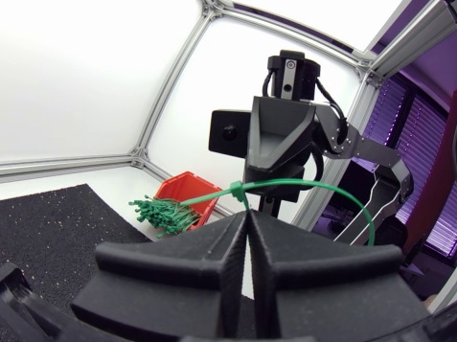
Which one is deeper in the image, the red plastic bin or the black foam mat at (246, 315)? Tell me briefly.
The red plastic bin sits farther back.
